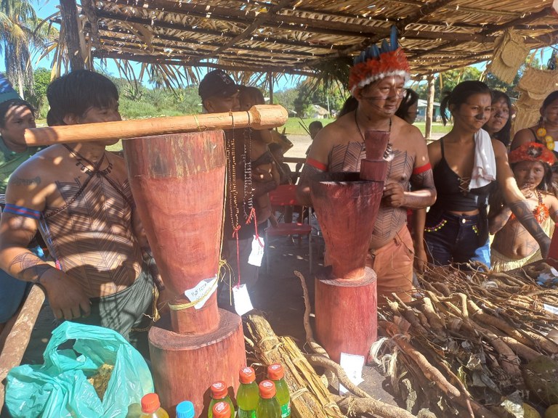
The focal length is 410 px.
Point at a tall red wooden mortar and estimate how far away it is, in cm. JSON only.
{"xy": [186, 261], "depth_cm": 87.1}
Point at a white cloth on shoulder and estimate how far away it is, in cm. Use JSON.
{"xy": [483, 161], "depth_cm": 190.2}
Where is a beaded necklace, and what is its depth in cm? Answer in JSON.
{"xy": [389, 130], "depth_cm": 155.4}
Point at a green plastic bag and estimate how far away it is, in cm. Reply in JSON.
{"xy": [74, 373], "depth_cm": 103.5}
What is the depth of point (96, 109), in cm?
123.7
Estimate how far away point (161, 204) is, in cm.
81.9
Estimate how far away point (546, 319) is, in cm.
128.1
